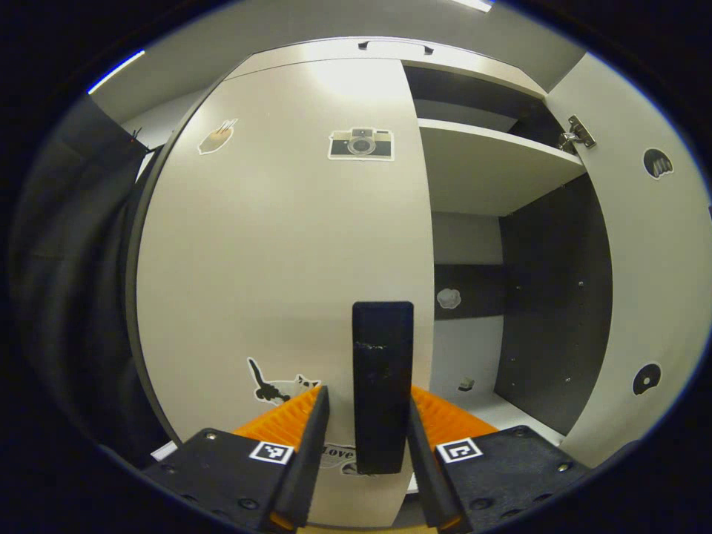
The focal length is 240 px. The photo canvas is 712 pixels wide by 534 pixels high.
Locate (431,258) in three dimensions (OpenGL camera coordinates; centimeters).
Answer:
(5.0, 0.7, -15.2)

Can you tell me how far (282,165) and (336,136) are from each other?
0.051 m

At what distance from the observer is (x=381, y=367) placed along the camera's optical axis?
11.2 centimetres

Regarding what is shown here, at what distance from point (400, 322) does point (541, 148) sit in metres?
0.259

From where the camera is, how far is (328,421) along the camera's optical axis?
14.2 cm

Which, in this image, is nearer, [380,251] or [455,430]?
[455,430]

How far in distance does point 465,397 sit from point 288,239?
1.704 ft

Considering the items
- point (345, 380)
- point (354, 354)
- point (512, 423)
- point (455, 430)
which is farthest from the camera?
point (512, 423)

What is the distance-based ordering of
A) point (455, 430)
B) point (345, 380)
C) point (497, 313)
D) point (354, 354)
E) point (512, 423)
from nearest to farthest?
point (455, 430)
point (354, 354)
point (345, 380)
point (512, 423)
point (497, 313)

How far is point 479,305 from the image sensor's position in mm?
419

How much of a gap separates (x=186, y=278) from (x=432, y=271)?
18.9 centimetres

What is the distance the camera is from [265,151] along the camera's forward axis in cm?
16.7

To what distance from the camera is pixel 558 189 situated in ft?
0.759

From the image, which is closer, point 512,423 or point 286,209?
point 286,209

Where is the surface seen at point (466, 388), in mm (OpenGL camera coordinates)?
(241, -304, -418)

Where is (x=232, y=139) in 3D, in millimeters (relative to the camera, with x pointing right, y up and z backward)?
(-118, 136, -171)

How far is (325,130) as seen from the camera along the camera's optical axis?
0.167 meters

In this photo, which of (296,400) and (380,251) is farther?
(380,251)

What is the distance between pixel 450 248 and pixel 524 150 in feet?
0.882

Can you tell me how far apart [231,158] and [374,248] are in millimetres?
156

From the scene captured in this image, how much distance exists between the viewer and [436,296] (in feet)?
1.404

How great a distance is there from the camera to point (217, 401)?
14.6 cm

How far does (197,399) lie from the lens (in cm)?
14.6
